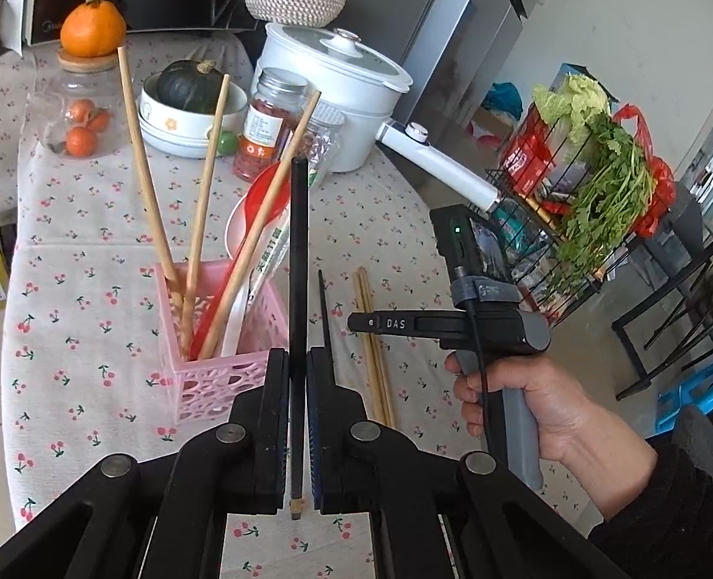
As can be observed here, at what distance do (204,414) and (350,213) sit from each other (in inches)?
13.85

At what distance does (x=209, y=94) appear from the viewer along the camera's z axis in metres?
0.402

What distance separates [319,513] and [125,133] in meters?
0.514

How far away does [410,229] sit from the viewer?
1.844 ft

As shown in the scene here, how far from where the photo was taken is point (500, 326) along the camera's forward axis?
0.802ft

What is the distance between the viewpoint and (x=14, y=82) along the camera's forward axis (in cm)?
29.5

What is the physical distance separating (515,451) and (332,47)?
0.535 meters

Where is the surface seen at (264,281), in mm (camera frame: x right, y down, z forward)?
(-60, -5, 240)

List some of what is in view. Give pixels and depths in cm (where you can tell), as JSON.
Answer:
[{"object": "wooden chopsticks", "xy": [373, 340]}, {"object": "green squash", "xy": [188, 85], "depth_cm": 38.3}, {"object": "orange", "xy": [92, 32], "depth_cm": 25.4}, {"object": "pink basket", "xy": [219, 377]}, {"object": "black chopstick", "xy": [299, 244], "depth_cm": 10.8}, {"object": "white pot", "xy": [340, 98], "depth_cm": 44.3}]

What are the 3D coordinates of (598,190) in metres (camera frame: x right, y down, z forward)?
(0.341, -0.126, 0.421)

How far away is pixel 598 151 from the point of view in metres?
0.450

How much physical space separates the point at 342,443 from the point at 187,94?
466 millimetres

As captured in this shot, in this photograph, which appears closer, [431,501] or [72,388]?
[431,501]

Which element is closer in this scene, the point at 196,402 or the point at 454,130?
the point at 196,402

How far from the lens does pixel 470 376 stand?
0.269m

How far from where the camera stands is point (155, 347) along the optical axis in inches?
10.71

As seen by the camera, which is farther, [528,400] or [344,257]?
[344,257]

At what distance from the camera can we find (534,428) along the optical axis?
0.248 metres
